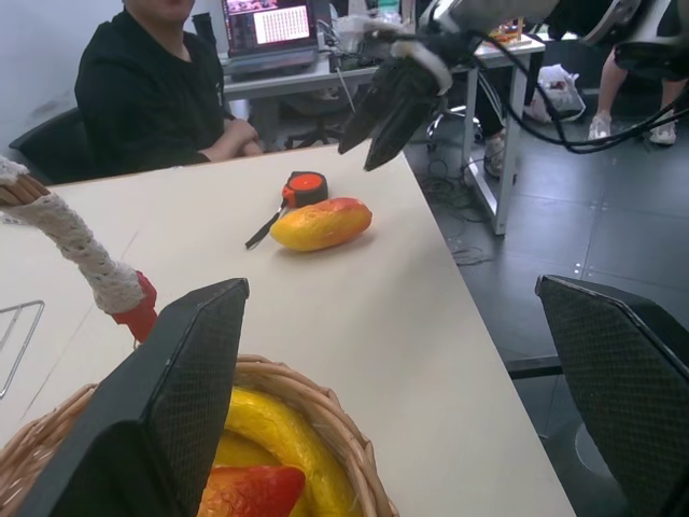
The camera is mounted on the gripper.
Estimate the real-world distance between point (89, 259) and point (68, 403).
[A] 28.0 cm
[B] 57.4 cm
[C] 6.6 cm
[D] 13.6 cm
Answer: [D]
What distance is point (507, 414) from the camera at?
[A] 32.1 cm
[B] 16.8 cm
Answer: [A]
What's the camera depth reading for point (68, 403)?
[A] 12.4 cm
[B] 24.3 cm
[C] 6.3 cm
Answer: [B]
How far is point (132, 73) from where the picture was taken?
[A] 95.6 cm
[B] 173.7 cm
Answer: [A]
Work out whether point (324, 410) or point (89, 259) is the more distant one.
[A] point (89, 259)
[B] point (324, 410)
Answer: [B]
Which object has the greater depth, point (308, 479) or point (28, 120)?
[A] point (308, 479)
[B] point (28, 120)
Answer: [B]
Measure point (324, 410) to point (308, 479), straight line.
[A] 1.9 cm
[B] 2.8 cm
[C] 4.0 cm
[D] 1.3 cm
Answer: [C]
